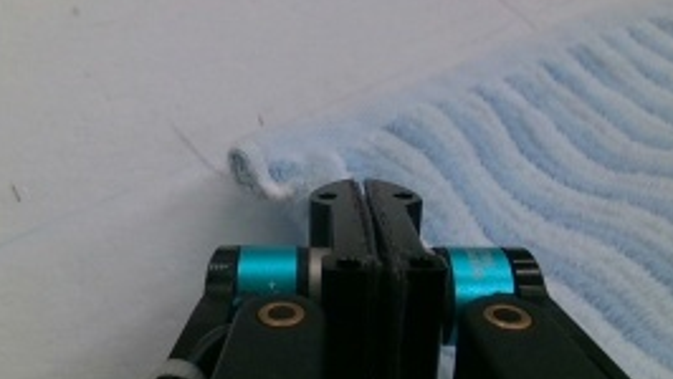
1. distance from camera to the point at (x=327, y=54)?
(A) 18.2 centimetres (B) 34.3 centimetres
(A)
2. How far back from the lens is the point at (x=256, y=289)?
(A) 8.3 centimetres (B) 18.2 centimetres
(A)
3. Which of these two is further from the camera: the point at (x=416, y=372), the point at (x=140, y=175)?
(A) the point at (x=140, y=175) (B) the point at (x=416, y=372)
(A)
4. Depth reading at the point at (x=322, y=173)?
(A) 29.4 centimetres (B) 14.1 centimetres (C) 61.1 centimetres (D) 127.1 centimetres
(B)
